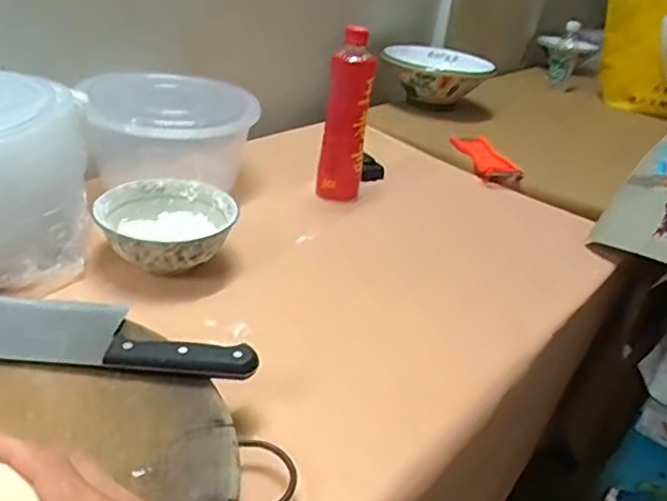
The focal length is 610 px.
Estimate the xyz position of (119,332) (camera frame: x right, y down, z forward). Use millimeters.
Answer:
(-173, 66, 491)

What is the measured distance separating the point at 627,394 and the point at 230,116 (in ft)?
2.358

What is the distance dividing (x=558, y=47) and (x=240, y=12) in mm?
940

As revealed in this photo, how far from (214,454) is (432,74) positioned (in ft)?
3.209

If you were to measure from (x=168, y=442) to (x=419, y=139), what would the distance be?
980 mm

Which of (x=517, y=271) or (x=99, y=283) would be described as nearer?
(x=99, y=283)

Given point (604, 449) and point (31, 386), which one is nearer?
point (31, 386)

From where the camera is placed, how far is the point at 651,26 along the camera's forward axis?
51.23 inches

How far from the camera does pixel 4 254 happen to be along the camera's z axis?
23.12 inches

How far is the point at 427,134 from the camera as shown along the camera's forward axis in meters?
1.256

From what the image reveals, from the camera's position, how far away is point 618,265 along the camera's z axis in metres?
0.798

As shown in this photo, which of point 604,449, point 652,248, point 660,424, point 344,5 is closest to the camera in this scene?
point 652,248

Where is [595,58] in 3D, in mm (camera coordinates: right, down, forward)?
(781, -571, 1810)

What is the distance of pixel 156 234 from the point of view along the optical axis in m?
0.696

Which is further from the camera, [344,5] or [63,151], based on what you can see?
[344,5]

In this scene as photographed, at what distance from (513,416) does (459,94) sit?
631mm

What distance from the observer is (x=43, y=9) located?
2.723 ft

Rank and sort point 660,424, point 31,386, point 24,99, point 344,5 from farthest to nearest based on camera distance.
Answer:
point 344,5, point 660,424, point 24,99, point 31,386

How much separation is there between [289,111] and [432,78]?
11.55 inches

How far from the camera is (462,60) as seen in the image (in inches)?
51.50

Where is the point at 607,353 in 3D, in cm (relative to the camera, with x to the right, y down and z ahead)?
(40.5, 15.2, 90.0)

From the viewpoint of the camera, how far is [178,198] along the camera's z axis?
715 millimetres

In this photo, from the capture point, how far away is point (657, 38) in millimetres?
1302
